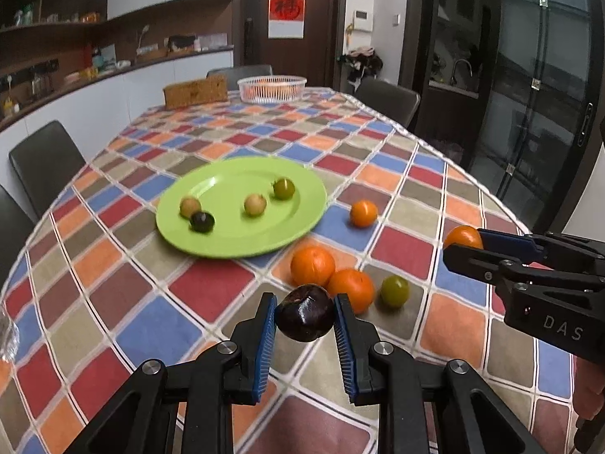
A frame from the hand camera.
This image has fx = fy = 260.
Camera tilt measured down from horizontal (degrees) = 40
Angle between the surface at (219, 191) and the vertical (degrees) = 88
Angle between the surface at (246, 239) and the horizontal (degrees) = 19
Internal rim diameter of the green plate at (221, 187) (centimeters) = 20
